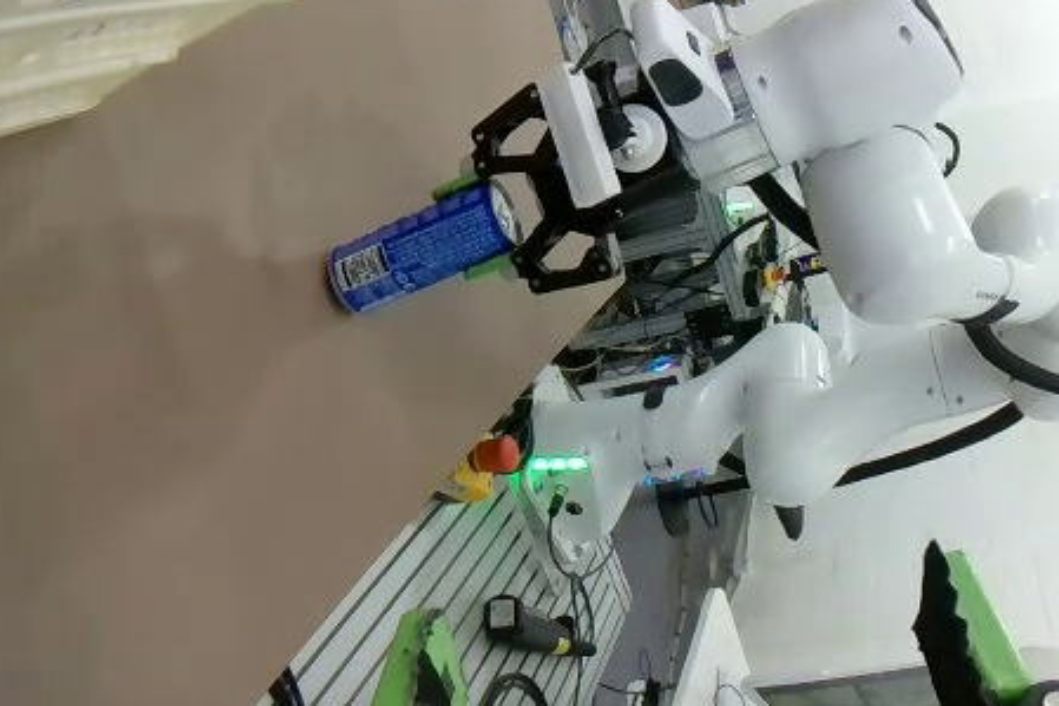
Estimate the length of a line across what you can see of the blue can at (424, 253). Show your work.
Actual span ≈ 5.0 cm
Edges: (408, 216), (438, 283)
Span in pixels = √((438 - 408)² + (283 - 216)²) = 73 px
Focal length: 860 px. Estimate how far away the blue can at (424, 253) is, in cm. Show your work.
Depth = focal length · actual span / span in pixels = 860 · 5.0 / 73 = 58.9 cm
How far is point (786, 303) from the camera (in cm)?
301.6
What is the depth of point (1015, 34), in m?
3.49
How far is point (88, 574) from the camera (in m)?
0.35
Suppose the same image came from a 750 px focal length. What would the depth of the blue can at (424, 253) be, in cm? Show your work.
Depth = focal length · actual span / span in pixels = 750 · 5.0 / 73 = 51.4 cm
